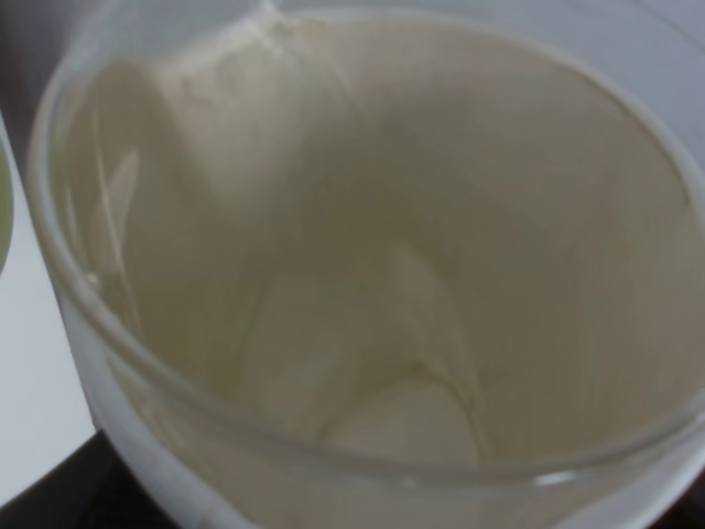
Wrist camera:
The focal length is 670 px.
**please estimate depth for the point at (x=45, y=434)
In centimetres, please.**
approximately 23.4 centimeters

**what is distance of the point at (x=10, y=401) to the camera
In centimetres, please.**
approximately 22.4 centimeters

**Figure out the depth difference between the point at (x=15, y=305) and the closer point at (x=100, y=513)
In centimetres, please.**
approximately 13.8 centimeters

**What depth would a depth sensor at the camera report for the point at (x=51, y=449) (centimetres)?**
approximately 23.5 centimeters

